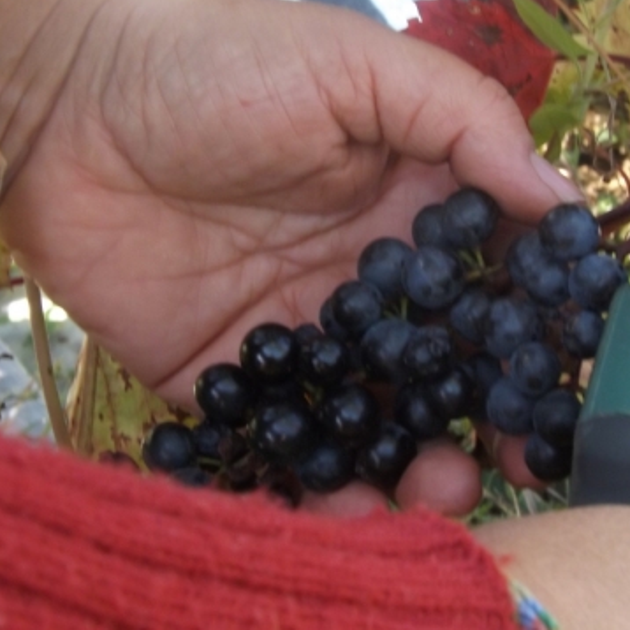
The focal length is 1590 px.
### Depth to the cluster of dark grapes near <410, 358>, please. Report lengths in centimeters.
35.7

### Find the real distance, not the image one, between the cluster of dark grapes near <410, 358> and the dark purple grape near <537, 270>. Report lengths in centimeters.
3.5

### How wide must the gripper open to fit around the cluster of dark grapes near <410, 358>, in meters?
0.067

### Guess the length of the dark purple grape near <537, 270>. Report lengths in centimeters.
1.7

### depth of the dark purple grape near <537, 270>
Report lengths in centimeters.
35.4

